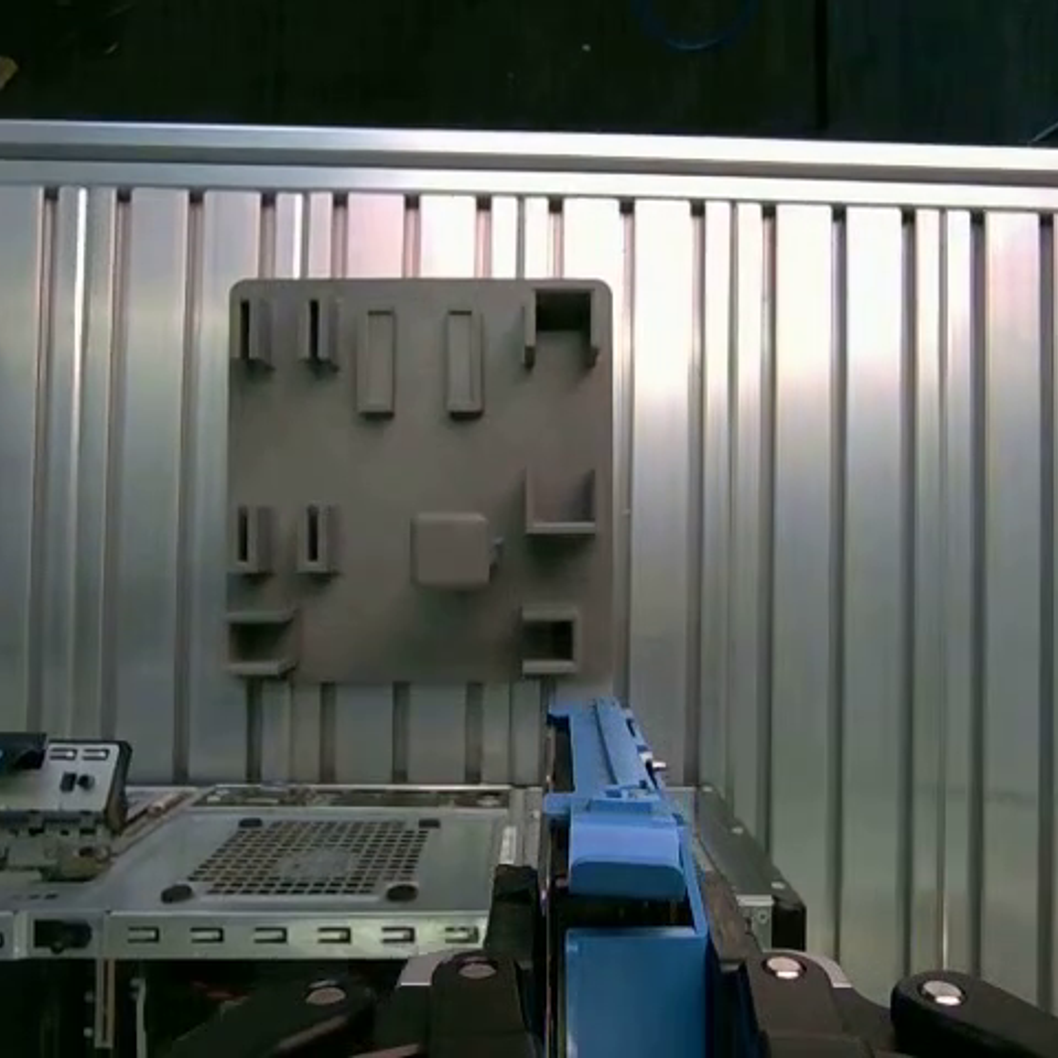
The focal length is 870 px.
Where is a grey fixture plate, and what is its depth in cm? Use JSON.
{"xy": [419, 534], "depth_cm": 33.2}
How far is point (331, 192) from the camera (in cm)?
47.8
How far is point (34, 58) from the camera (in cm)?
129.1
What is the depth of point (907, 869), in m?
0.480
